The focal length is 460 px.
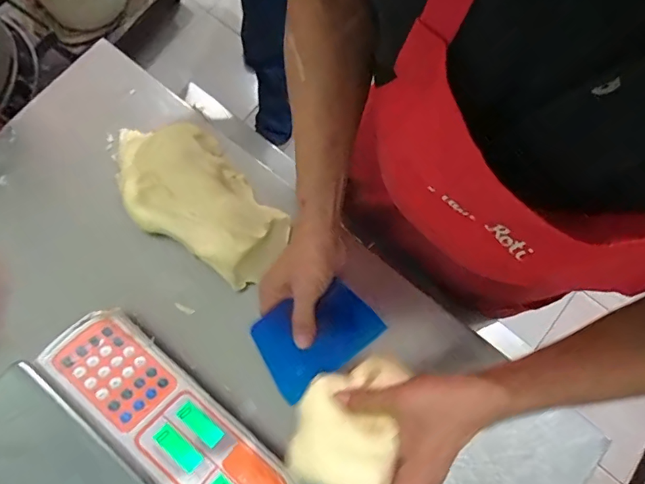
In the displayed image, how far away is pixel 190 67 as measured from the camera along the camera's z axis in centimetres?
158.5

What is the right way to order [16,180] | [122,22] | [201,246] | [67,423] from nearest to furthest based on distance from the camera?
[67,423] → [201,246] → [16,180] → [122,22]

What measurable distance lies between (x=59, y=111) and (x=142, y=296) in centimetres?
31.5

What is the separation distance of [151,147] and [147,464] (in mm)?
384

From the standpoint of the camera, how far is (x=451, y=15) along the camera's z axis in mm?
232

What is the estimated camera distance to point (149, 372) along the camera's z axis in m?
0.535

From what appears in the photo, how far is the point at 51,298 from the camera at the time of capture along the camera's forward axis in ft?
2.241

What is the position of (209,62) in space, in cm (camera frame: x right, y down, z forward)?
(-39.4, -62.4, 161.4)

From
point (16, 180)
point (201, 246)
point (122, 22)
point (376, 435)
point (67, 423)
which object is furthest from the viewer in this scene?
point (122, 22)

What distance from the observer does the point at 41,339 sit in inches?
25.88

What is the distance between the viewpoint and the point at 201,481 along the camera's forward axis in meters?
0.484

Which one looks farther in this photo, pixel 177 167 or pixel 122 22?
pixel 122 22

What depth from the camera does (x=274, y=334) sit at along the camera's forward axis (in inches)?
20.36

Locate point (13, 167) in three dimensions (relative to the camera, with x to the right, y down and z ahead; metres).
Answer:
(-0.445, -0.108, 0.669)

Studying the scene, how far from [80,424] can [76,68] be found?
1.680 feet

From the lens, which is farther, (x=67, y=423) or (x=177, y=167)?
(x=177, y=167)

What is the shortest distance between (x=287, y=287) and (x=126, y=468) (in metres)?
0.244

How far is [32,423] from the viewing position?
18.48 inches

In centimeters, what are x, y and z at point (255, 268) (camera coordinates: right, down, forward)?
(-8.5, 3.4, 59.4)

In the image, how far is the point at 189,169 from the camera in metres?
0.601

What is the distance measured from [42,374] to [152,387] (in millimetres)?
112

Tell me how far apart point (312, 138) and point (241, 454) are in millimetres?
350
